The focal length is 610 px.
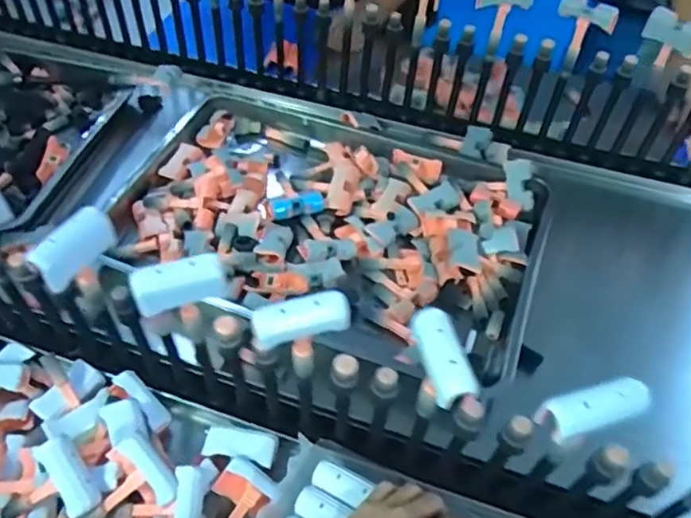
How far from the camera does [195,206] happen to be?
0.878 metres

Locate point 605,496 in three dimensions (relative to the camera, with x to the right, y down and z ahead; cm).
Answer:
(23.9, 21.9, 57.3)

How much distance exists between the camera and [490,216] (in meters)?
0.907

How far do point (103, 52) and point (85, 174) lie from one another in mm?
383

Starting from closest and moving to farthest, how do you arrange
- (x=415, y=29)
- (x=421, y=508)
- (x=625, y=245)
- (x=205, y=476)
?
1. (x=421, y=508)
2. (x=205, y=476)
3. (x=415, y=29)
4. (x=625, y=245)

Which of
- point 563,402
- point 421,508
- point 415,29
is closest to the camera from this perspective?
point 563,402

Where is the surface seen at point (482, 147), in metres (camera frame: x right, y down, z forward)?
(0.224, -0.182, 1.012)

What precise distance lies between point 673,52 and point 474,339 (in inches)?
20.21

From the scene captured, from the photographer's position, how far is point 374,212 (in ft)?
3.010

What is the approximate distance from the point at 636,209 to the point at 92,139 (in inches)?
37.76

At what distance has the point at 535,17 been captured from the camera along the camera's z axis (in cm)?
90.9

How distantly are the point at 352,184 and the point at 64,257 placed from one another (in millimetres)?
472

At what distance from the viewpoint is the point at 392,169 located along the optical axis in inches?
38.36

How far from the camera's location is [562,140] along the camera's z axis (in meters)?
1.031

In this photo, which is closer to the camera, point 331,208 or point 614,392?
point 614,392

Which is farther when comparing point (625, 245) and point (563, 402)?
point (625, 245)

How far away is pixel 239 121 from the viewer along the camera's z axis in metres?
1.038

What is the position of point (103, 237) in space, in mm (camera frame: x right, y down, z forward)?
(-232, -20, 578)

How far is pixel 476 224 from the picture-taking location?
2.953ft

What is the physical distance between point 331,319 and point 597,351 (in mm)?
804

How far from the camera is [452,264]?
0.825 meters

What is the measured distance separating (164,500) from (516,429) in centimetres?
34.0

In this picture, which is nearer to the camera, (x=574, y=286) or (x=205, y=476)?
(x=205, y=476)
